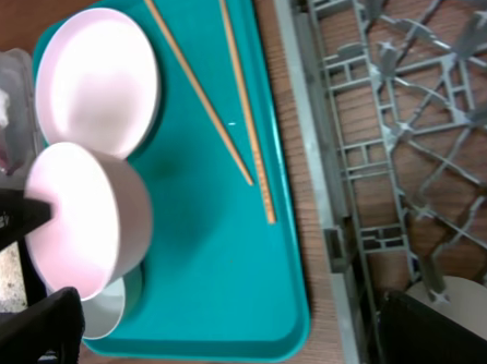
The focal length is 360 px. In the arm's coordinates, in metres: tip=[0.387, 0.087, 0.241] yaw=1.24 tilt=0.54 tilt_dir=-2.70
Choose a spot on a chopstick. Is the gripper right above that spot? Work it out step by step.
Chopstick: pixel (170, 41)
Where the gripper would land: (317, 222)
Gap right in the picture ~ -0.174 m
Gap up in the picture ~ 0.166 m
Picture right, in the arm's axes = (cos(yaw), sin(yaw)) = (cos(1.24), sin(1.24)) = (0.325, 0.946)
Picture up, in the arm's axes = (-sin(yaw), cos(yaw)) = (-0.946, 0.325)
Move = gap right * picture right + gap up * picture up = -0.174 * (0.325, 0.946) + 0.166 * (-0.946, 0.325) = (-0.214, -0.111) m
Goal = tip + move = (0.387, 0.087) + (-0.214, -0.111) = (0.173, -0.024) m
Length of the move = sqrt((-0.214)**2 + (-0.111)**2) = 0.241 m
Lined up (within 0.02 m)? 0.241 >= 0.02, so no
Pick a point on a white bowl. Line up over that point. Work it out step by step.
White bowl: pixel (87, 245)
Where the gripper would land: (317, 222)
Gap right in the picture ~ -0.193 m
Gap up in the picture ~ -0.035 m
Picture right, in the arm's axes = (cos(yaw), sin(yaw)) = (cos(1.24), sin(1.24)) = (0.325, 0.946)
Picture up, in the arm's axes = (-sin(yaw), cos(yaw)) = (-0.946, 0.325)
Move = gap right * picture right + gap up * picture up = -0.193 * (0.325, 0.946) + (-0.035) * (-0.946, 0.325) = (-0.030, -0.194) m
Goal = tip + move = (0.387, 0.087) + (-0.030, -0.194) = (0.357, -0.107) m
Length of the move = sqrt((-0.030)**2 + (-0.194)**2) = 0.196 m
Lined up before moving (within 0.02 m)? 0.196 >= 0.02, so no
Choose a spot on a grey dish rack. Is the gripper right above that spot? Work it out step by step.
Grey dish rack: pixel (486, 91)
Where the gripper would land: (317, 222)
Gap right in the picture ~ 0.108 m
Gap up in the picture ~ 0.093 m
Picture right, in the arm's axes = (cos(yaw), sin(yaw)) = (cos(1.24), sin(1.24)) = (0.325, 0.946)
Picture up, in the arm's axes = (-sin(yaw), cos(yaw)) = (-0.946, 0.325)
Move = gap right * picture right + gap up * picture up = 0.108 * (0.325, 0.946) + 0.093 * (-0.946, 0.325) = (-0.053, 0.132) m
Goal = tip + move = (0.387, 0.087) + (-0.053, 0.132) = (0.334, 0.219) m
Length of the move = sqrt((-0.053)**2 + 0.132**2) = 0.142 m
Lined up (within 0.02 m)? 0.142 >= 0.02, so no
